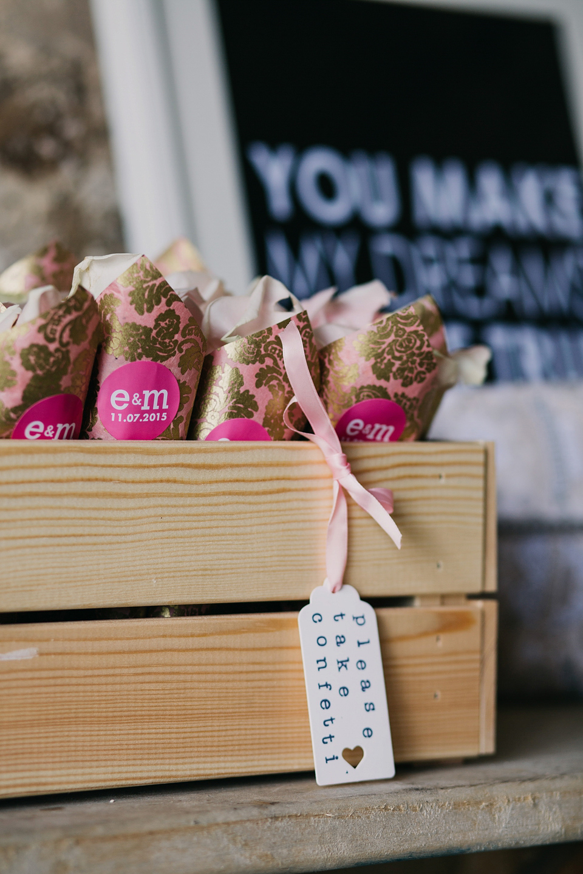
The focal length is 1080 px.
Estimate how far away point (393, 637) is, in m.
0.490
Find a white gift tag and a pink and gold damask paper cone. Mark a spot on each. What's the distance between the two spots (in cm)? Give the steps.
White gift tag: at (345, 689), depth ≈ 47.0 cm
Pink and gold damask paper cone: at (140, 353), depth ≈ 45.6 cm
Gap across the image ≈ 17.0 cm
Depth gap = 47.0 - 45.6 = 1.4 cm
Distance = √(gap across the image² + depth gap²) = √(17.0² + 1.4²) = 17.1 cm
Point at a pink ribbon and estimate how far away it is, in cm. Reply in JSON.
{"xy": [334, 460], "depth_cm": 47.8}
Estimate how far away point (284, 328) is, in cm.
47.6
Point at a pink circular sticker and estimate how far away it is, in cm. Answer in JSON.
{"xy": [138, 400], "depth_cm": 45.9}
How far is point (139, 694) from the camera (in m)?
0.453
